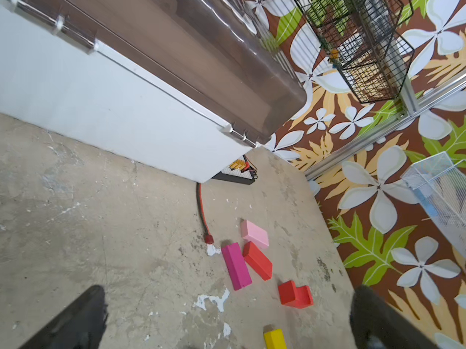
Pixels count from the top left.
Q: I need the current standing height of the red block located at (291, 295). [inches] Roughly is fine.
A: 1
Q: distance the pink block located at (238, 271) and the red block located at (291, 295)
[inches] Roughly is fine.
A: 5
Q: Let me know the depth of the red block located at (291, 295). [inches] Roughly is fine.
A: 17
